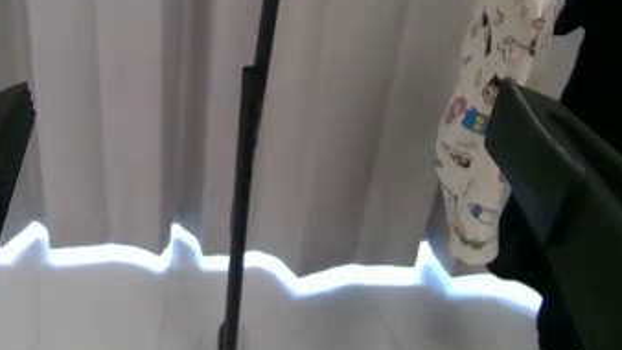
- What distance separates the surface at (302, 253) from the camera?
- About 1.381 metres from the camera.
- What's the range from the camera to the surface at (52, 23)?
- Roughly 1.049 metres.
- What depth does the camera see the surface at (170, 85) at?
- Estimated at 1.170 metres.
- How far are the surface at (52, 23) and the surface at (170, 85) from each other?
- Roughly 0.259 metres.
